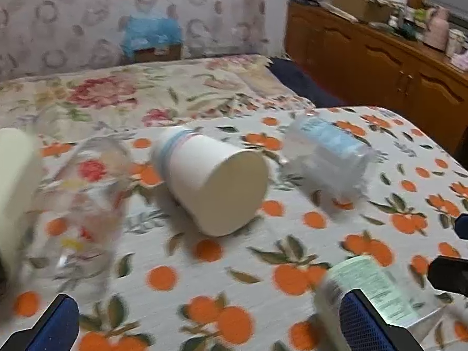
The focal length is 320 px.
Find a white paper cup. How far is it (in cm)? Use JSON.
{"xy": [217, 183], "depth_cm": 21.8}
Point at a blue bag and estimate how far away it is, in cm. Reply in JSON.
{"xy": [151, 36], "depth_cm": 179.4}
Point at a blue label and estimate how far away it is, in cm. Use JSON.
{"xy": [328, 134], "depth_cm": 27.3}
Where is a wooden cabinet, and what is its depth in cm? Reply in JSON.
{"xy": [411, 78], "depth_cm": 122.5}
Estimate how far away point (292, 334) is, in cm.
19.1
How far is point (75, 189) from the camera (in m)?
0.196
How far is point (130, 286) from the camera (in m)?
0.215
